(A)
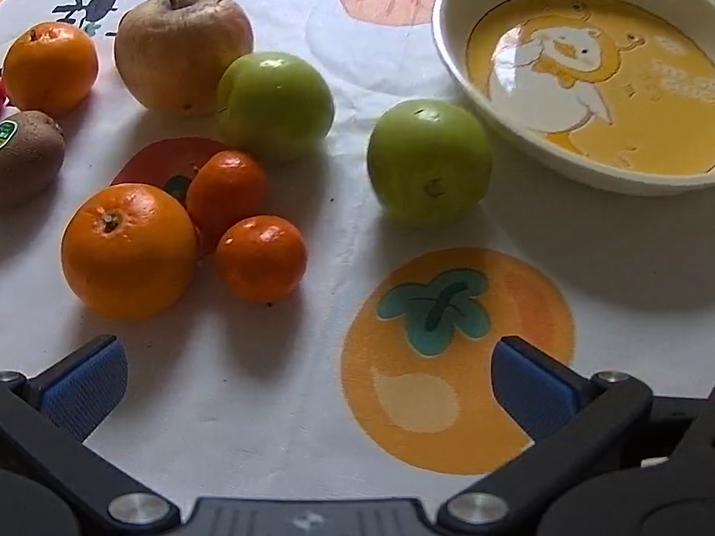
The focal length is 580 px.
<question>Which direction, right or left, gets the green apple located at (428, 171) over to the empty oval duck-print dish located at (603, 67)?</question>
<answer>right</answer>
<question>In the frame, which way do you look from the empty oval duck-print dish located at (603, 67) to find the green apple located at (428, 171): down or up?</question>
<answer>down</answer>
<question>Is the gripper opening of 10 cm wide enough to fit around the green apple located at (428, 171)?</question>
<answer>yep</answer>
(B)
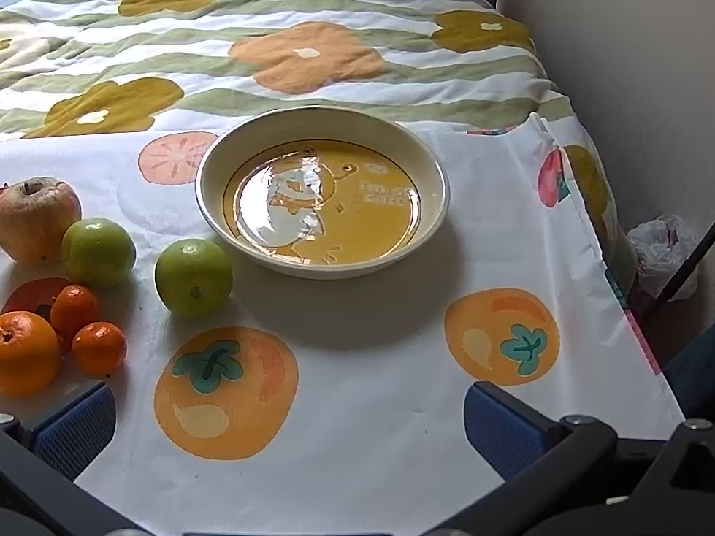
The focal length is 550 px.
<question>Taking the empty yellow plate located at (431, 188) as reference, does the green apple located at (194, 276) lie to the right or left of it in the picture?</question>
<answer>left</answer>
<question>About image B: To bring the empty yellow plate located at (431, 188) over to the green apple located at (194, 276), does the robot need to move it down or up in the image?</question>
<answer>down</answer>
